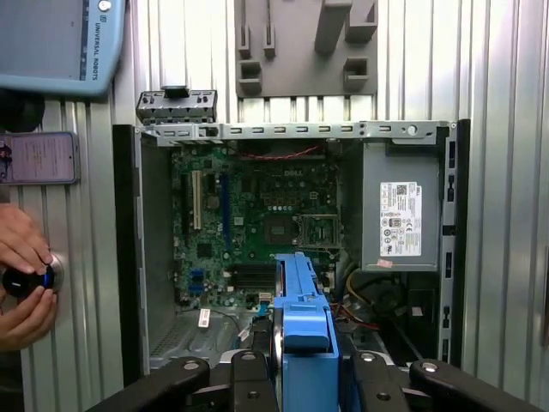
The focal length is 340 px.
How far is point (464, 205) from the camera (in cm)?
33.6
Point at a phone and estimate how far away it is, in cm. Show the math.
Pixel: (39, 157)
Endpoints: (39, 133), (40, 184)
Span in pixels = sqrt((40 - 39)**2 + (184 - 133)**2) = 51 px
Physical span ~ 7.7 cm
Distance = focal length * physical span / span in pixels = 340 * 7.7 / 51 = 51.3 cm
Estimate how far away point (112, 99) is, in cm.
51.7
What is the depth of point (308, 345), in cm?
12.4
